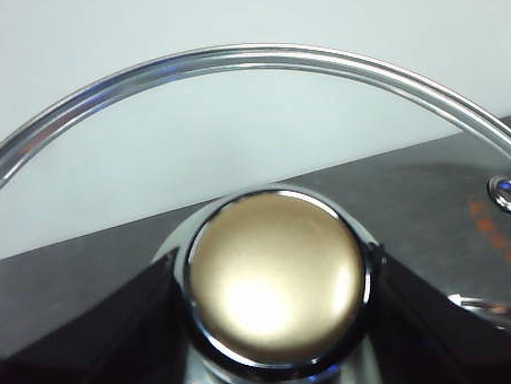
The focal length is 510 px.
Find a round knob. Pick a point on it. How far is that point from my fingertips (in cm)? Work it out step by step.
Where the fingertips would meet: pixel (274, 261), depth ~ 13.3 cm
Round knob: pixel (274, 267), depth ~ 9.9 cm
Forward = object depth - fingertip depth = 9.9 - 13.3 = -3.4 cm
Right of the fingertips ~ 0.0 cm
Down from the fingertips ~ -0.6 cm
Straight-line distance = sqrt(forward**2 + right**2 + down**2) = sqrt((-3.4)**2 + 0.0**2 + (-0.6)**2) = 3.5 cm
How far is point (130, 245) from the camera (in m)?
0.795
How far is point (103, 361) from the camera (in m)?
0.079
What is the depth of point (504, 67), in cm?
86.0
